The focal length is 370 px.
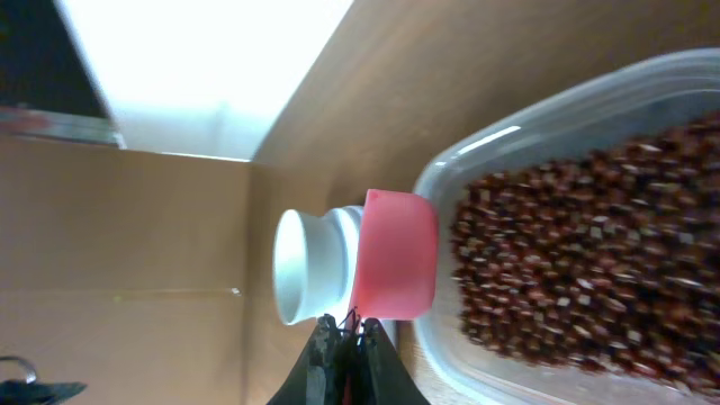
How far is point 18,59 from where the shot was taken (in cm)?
85.9

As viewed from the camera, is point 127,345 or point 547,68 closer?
point 547,68

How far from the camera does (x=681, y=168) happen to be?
0.12m

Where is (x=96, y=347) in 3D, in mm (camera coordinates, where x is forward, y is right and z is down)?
(954, -688, 384)

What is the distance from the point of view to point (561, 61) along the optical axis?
214 mm

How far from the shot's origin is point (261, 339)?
877 millimetres

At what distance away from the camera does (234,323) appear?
3.619 ft

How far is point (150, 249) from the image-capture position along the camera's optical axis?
105.2 centimetres

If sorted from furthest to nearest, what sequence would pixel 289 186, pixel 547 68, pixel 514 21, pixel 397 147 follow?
1. pixel 289 186
2. pixel 397 147
3. pixel 514 21
4. pixel 547 68

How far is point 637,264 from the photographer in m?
0.14

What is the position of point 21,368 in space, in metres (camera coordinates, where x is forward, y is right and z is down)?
(0.885, -0.817, 0.407)

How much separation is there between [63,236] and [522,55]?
3.877 ft

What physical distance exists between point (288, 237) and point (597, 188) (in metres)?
0.34

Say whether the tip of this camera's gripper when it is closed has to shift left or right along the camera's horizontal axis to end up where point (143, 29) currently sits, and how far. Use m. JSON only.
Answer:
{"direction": "left", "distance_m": 0.336}

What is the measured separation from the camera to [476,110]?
0.907 feet

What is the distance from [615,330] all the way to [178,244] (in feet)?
3.73

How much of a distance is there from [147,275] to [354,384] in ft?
3.79

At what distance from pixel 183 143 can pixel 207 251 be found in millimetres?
329

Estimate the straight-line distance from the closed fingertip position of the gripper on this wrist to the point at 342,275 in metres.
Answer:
0.27

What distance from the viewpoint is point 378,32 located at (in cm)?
43.5

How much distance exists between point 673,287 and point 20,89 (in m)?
1.36

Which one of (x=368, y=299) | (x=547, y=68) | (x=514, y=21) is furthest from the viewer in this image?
(x=514, y=21)

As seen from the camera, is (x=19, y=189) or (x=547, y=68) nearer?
(x=547, y=68)

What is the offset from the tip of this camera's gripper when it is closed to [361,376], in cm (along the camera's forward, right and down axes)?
(-2.9, 0.1, -0.3)

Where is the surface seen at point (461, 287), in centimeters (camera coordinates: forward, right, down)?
(20.1, 5.8, 4.7)

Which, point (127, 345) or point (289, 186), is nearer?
point (289, 186)

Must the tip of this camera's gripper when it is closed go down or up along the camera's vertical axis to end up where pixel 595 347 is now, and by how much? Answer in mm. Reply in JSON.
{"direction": "down", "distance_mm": 24}
